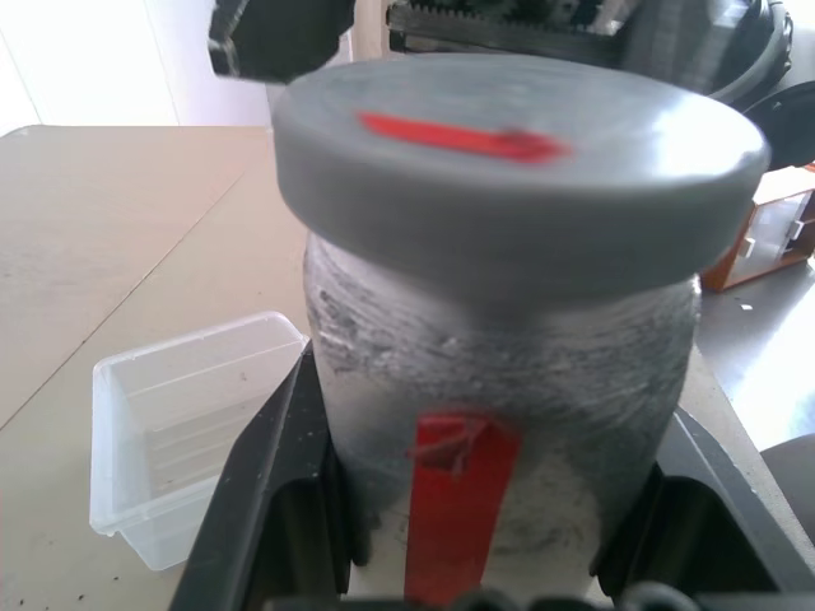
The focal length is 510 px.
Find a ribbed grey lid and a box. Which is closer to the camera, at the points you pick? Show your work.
Ribbed grey lid: pixel (643, 203), depth ≈ 4.7 cm
Box: pixel (176, 400), depth ≈ 26.4 cm
Compare the depths: 4.7 < 26.4
Closer to the camera: ribbed grey lid
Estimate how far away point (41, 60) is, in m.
0.797
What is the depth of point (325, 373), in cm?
6.1
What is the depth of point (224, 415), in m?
0.269
